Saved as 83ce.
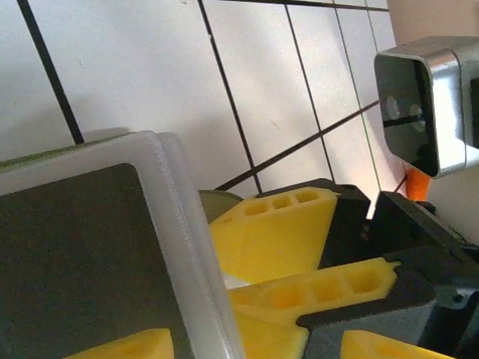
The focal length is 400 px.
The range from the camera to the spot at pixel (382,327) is 10.5 centimetres.
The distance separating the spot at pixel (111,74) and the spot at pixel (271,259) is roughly 10.2 centimetres.
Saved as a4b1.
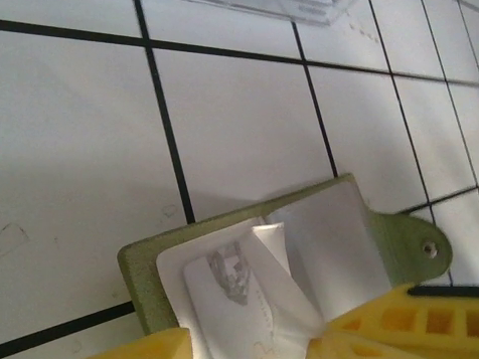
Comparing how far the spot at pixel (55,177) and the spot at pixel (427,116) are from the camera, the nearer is the spot at pixel (55,177).
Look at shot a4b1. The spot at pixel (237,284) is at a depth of 13.4 centimetres.
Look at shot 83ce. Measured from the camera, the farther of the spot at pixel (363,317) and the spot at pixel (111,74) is the spot at pixel (111,74).
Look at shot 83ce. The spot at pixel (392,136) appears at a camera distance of 15.1 centimetres.
